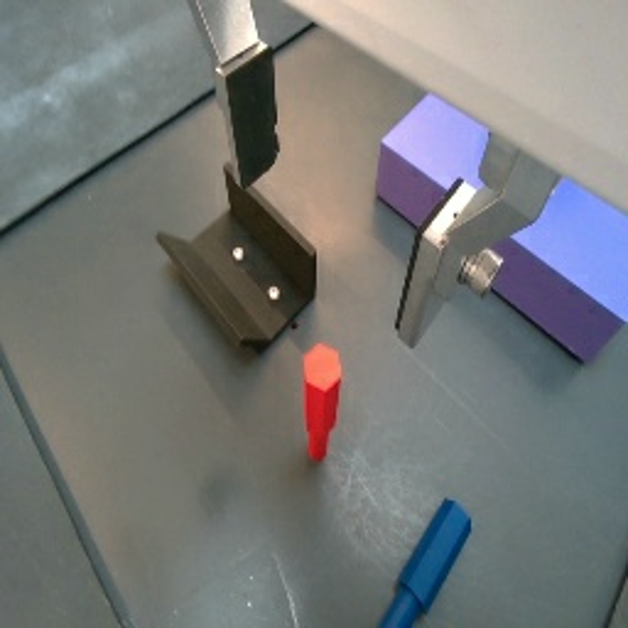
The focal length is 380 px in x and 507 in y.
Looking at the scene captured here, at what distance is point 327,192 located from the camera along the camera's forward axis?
1.373 feet

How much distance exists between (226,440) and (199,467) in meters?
0.025

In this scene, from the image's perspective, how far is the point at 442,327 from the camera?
1.128 feet

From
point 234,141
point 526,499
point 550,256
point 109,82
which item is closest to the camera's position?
point 234,141

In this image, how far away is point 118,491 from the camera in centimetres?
28.3

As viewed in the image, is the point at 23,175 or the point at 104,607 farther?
the point at 23,175

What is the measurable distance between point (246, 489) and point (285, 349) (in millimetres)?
94

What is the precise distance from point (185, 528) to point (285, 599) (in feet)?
0.264

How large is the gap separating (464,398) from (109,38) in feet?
1.556

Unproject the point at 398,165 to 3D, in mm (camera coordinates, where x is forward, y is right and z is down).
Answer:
(371, 89, -108)

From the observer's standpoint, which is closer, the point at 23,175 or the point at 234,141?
the point at 234,141

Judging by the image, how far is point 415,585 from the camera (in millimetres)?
239

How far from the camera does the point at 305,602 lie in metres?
0.253

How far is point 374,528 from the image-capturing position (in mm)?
272

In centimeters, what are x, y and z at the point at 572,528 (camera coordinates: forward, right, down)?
(27.2, 19.1, 11.6)

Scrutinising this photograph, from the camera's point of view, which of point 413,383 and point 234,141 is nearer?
point 234,141

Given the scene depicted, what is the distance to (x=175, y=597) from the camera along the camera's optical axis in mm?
254

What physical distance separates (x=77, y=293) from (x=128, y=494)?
0.541 feet

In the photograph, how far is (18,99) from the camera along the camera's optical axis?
394 mm

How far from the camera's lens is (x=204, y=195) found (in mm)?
418

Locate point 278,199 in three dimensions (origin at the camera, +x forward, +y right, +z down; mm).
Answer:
(414, -31, -92)

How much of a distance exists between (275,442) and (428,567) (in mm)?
125

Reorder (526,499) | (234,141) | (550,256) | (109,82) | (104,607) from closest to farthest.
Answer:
(234,141), (104,607), (526,499), (550,256), (109,82)
